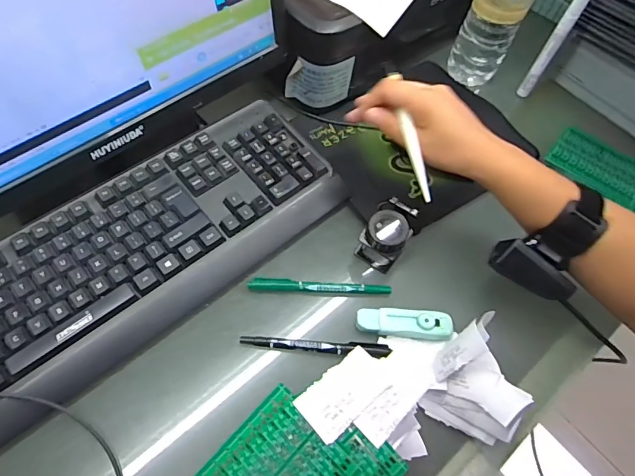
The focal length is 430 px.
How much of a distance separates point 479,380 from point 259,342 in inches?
7.47

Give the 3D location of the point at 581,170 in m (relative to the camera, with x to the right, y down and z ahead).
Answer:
(0.298, -0.077, 0.513)

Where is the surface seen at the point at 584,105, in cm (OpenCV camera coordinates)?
(35.0, -17.6, 59.9)

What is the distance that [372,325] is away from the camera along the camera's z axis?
0.40 meters

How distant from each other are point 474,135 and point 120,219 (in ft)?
1.10

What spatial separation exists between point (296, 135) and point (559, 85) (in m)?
0.38

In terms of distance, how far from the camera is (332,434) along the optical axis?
0.26 m

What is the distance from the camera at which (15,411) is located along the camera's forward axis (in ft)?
1.07

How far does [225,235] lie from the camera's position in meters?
0.42

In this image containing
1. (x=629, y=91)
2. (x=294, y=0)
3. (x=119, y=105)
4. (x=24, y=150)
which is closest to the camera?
(x=24, y=150)

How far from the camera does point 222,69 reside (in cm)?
44.8

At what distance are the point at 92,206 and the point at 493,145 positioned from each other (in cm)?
37.5

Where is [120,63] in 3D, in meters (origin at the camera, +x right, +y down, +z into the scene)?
(-0.175, -0.154, 0.369)

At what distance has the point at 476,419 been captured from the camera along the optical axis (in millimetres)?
363

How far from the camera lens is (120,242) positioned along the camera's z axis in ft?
1.29

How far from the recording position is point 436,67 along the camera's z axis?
0.61m

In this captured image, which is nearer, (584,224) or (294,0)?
(584,224)

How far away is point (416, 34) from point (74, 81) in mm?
443

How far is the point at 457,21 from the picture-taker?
56.7 cm

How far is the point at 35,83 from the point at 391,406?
1.186 ft

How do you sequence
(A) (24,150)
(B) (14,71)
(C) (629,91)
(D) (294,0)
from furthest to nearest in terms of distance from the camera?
(C) (629,91) → (D) (294,0) → (A) (24,150) → (B) (14,71)

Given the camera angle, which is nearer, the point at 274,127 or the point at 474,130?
the point at 474,130
